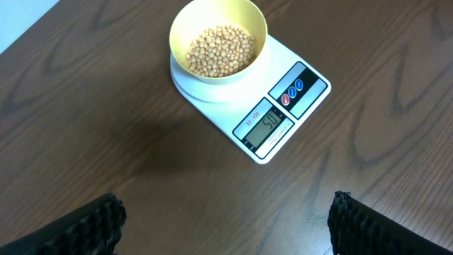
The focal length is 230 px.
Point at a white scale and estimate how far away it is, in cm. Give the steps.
Position in the image: (258, 107)
Edges: (210, 119), (278, 42)
Apparent size = √((278 - 210)² + (119 - 42)²) = 103 px
Physical size ≈ 15.0 cm
Depth = focal length · physical size / apparent size = 230 · 15.0 / 103 = 33.5 cm
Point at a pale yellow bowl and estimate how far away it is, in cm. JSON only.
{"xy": [207, 13], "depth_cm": 30.9}
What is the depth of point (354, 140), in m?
0.311
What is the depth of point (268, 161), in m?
0.313
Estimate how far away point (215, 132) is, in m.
0.332
